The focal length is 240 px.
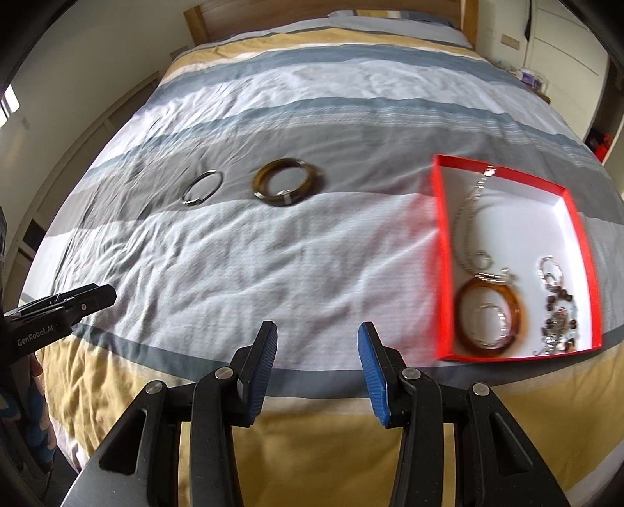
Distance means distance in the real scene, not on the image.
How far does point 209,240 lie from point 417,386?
0.803ft

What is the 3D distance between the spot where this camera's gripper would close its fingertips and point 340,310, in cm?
6.9

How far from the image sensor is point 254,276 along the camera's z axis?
220 millimetres

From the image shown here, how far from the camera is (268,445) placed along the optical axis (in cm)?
14.6

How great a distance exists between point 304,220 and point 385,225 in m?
0.082

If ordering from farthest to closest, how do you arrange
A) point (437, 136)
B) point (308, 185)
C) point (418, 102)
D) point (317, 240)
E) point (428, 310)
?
point (418, 102)
point (437, 136)
point (308, 185)
point (317, 240)
point (428, 310)

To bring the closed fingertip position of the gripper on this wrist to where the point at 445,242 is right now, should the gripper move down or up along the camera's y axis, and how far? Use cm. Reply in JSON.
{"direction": "up", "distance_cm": 5.6}

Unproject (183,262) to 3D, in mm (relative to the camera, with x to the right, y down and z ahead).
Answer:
(-149, -4, 238)

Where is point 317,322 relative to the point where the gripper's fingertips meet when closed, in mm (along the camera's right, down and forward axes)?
(-1, 9, 64)

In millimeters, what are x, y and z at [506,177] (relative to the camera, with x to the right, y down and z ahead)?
(222, -104, 203)

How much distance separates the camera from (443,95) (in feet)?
1.162

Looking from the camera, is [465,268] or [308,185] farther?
[308,185]

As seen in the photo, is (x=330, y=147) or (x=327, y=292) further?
(x=330, y=147)

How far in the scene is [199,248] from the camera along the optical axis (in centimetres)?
24.3

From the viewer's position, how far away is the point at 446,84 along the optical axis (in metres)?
0.388

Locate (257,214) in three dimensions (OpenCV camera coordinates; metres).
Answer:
(-0.065, -0.057, 0.254)

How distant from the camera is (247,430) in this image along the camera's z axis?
153 mm

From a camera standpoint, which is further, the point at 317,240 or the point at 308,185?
the point at 308,185

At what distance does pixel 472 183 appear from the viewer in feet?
0.756

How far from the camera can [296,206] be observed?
0.824 feet

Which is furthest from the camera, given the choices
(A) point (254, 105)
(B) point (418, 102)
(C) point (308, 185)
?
(A) point (254, 105)

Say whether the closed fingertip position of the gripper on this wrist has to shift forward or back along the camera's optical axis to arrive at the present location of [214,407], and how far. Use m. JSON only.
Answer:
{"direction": "back", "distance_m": 0.071}

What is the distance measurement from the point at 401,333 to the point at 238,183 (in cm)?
25.5

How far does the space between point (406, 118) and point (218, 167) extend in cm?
30.2

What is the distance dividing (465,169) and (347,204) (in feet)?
0.476

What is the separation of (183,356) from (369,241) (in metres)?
0.209

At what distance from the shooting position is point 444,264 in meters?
0.180
